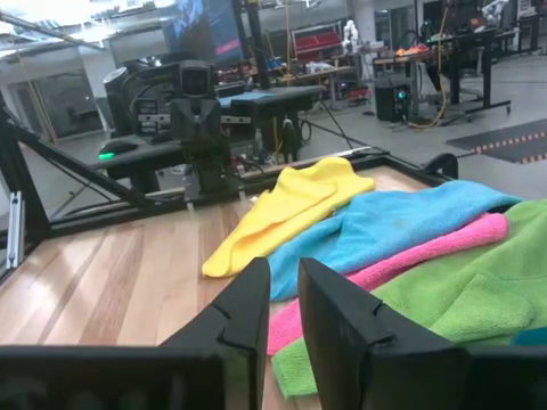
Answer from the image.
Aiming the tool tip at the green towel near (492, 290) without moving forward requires 20.3 cm right and 12.5 cm down.
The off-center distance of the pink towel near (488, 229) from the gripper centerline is 25.2 cm right.
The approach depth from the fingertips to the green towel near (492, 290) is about 17.8 cm.
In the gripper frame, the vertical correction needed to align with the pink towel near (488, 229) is 10.7 cm down.
